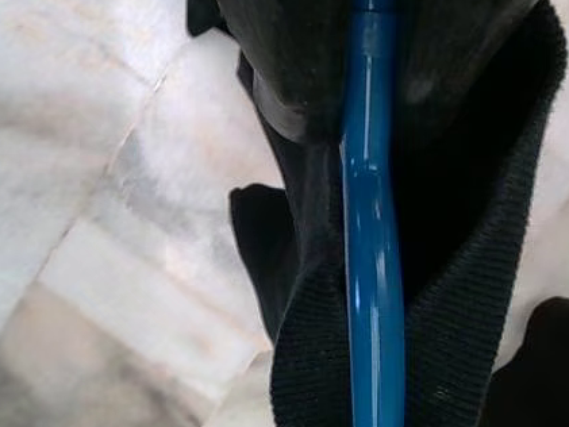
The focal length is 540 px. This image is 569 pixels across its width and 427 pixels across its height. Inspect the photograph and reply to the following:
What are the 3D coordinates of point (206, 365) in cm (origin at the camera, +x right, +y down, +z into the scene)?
(-10.7, 21.1, 77.9)

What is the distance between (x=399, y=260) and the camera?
0.08 meters

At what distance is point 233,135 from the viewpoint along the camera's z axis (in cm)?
67.4

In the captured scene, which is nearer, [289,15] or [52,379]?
[289,15]

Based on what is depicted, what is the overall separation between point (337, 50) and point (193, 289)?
2.276ft

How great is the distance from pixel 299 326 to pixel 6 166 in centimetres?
67.6

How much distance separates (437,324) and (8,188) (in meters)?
0.70

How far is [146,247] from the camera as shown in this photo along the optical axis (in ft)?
2.34

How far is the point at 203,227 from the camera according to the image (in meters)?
0.71

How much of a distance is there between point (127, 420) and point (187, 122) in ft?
1.44

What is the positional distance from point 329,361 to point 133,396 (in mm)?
768

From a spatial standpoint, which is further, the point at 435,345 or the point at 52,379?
the point at 52,379

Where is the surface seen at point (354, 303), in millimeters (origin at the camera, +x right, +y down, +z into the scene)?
(10, 13, 77)

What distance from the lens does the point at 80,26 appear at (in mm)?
623

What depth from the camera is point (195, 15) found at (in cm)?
61.8

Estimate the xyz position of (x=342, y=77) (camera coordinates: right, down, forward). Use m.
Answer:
(0.008, -0.018, 0.070)

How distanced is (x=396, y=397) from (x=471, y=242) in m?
0.03

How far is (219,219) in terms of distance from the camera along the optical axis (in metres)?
0.71

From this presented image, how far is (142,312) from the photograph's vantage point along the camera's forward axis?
74.3 centimetres

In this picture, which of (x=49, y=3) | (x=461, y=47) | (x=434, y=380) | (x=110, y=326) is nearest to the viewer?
(x=461, y=47)

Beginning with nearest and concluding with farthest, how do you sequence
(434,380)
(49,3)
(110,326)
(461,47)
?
1. (461,47)
2. (434,380)
3. (49,3)
4. (110,326)

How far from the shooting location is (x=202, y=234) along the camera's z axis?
71.3 cm

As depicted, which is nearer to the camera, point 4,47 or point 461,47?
point 461,47
